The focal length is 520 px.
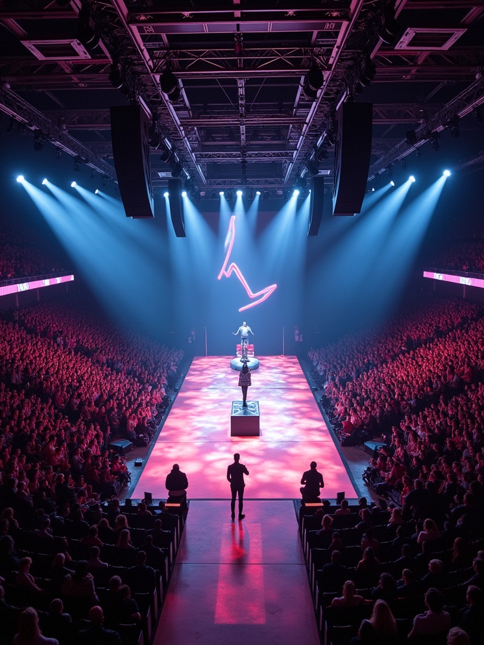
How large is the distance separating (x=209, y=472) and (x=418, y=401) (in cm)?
610

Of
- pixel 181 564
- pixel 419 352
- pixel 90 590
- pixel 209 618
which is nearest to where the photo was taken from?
pixel 90 590

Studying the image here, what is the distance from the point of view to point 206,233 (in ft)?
86.4

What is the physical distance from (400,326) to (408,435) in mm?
11130

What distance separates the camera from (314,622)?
658 centimetres

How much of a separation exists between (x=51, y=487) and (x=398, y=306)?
20.6 meters

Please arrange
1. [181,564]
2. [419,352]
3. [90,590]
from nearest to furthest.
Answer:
[90,590] → [181,564] → [419,352]

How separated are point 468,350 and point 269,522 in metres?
9.04

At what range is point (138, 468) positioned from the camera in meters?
12.3

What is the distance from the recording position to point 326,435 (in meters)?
14.4

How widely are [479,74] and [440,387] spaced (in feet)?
25.4

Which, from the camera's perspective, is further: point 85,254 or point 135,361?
point 85,254

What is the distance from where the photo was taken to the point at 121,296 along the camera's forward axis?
27.6 m

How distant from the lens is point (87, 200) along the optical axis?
25.2 meters

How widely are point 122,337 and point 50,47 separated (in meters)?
15.9

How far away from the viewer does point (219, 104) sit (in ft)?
42.3

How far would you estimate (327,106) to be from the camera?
11368mm

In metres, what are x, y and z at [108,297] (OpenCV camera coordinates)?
(-7.13, -1.33, 27.56)

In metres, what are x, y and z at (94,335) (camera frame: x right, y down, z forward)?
(-6.15, 0.55, 21.57)

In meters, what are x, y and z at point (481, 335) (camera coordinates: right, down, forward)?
(7.64, 0.40, 16.44)

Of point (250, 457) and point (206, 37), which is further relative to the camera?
point (250, 457)

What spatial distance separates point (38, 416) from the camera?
1202cm

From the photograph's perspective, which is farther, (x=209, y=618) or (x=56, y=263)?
(x=56, y=263)
